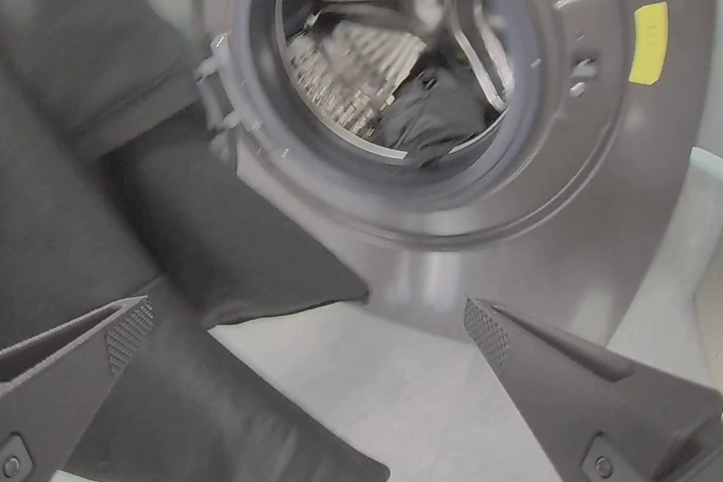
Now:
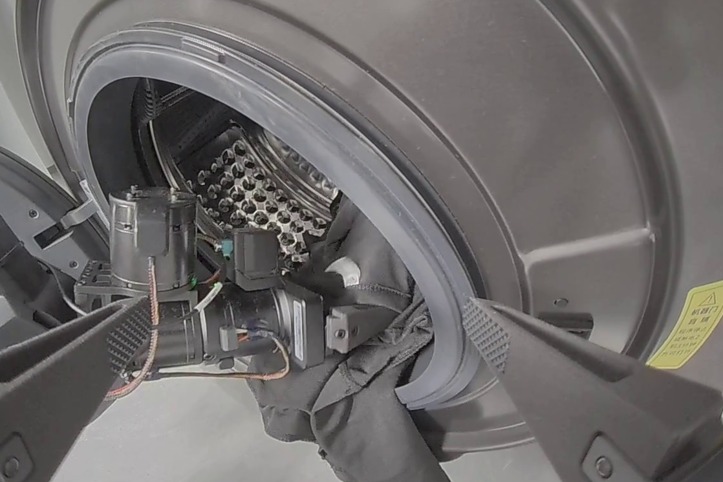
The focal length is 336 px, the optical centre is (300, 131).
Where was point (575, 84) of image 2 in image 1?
out of view
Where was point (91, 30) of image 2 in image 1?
out of view
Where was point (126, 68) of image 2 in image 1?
out of view
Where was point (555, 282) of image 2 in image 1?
[573, 17]
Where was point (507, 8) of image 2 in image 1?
out of view
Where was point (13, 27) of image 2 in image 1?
out of view
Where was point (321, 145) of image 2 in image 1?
out of view
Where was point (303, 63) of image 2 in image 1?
out of view
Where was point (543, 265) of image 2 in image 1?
[566, 6]
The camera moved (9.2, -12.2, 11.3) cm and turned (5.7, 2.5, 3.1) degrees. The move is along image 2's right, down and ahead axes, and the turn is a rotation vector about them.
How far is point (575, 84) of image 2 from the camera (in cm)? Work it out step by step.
Same point in image 1: out of view, so can't triangulate
Depth by eye ≈ 6.3 cm
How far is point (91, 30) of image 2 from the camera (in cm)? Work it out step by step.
Same point in image 1: out of view, so can't triangulate
Depth by eye ≈ 16.2 cm
